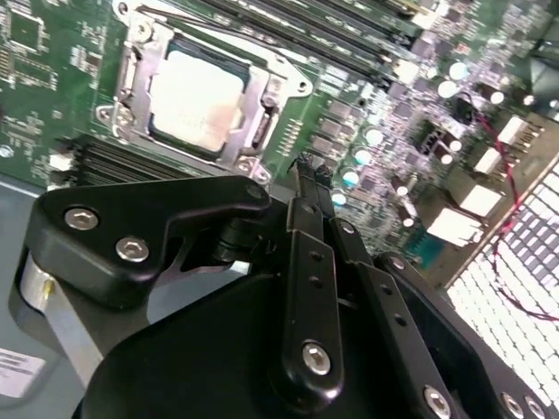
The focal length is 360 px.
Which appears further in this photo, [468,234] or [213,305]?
[468,234]

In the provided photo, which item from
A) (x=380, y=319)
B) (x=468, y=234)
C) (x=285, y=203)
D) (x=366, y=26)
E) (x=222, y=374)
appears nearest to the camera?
(x=222, y=374)

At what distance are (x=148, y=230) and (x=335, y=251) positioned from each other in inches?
2.26

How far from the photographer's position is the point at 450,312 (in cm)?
10.3

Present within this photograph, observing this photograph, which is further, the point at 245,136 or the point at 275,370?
the point at 245,136

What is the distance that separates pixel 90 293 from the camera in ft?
0.224

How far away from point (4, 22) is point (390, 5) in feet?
0.616

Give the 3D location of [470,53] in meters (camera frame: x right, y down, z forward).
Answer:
(0.094, -0.076, 0.174)

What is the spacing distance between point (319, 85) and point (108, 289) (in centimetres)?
15.0

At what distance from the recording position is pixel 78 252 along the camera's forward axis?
0.215 feet

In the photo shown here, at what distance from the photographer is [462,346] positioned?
9.1 centimetres

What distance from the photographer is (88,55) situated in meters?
0.181

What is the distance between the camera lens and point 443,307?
0.104 meters

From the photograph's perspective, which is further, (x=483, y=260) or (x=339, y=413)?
(x=483, y=260)

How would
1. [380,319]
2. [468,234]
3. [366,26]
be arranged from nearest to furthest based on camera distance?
[380,319], [366,26], [468,234]

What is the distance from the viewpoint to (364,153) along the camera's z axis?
0.192 metres

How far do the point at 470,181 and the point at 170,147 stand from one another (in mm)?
160

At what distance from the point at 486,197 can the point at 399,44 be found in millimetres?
87

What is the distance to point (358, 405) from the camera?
0.214 feet

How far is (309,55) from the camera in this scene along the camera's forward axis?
0.576ft

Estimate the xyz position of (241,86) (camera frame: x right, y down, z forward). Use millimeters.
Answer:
(-19, -62, 179)

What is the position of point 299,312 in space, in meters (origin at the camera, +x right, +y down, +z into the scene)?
(0.004, 0.020, 0.070)

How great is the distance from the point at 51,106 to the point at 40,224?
16.3 centimetres
